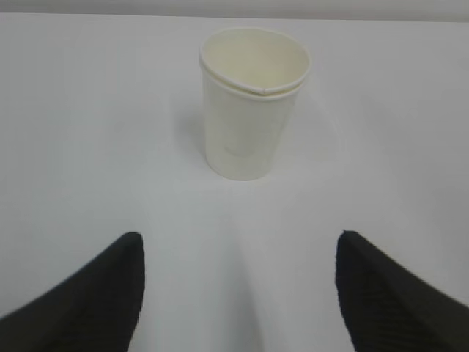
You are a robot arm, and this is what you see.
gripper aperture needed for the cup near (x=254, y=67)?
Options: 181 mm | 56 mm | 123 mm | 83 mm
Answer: 56 mm
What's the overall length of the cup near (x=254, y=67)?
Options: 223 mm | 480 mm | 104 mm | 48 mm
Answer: 104 mm
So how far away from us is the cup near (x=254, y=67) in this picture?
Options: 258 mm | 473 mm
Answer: 258 mm
